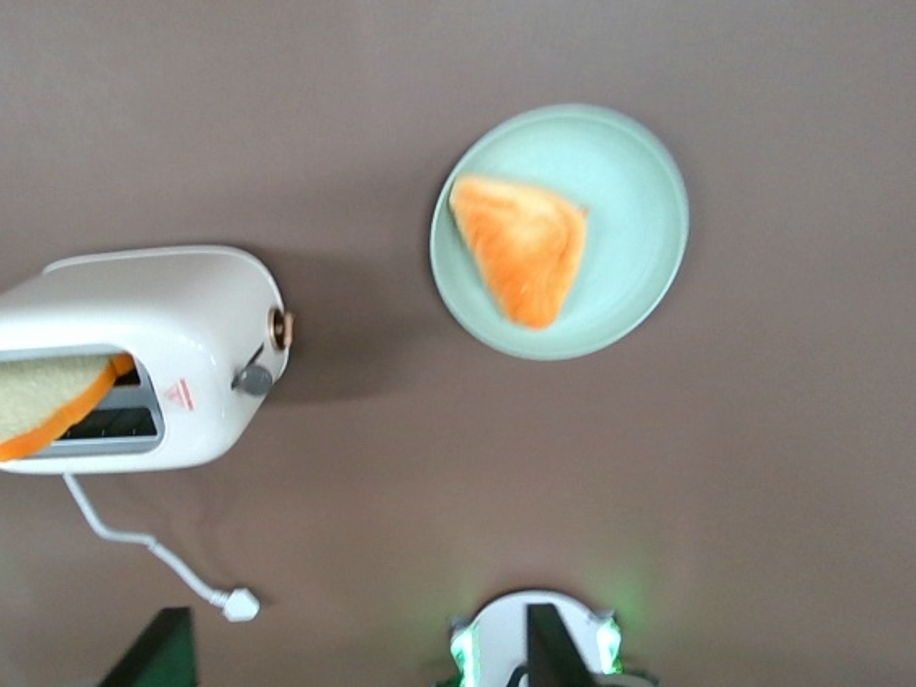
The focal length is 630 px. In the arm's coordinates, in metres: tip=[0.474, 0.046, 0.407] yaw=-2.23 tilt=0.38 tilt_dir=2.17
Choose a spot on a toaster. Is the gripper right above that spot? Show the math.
Toaster: at (124, 347)
Where the gripper would land: (449, 227)
Gap right in the image ~ -0.208 m
Gap up in the image ~ -0.045 m
Image right, in the arm's axes = (cos(yaw), sin(yaw)) = (cos(-2.23), sin(-2.23)) = (-0.612, -0.790)
Image up, in the arm's axes = (-sin(yaw), cos(yaw)) = (0.790, -0.612)
Move = gap right * image right + gap up * image up = -0.208 * (-0.612, -0.790) + (-0.045) * (0.790, -0.612) = (0.092, 0.192) m
New position = tip + move = (0.474, 0.046) + (0.092, 0.192) = (0.566, 0.238) m
Length of the move = sqrt(0.092**2 + 0.192**2) = 0.213 m
Lined up (within 0.02 m)? 0.213 >= 0.02, so no
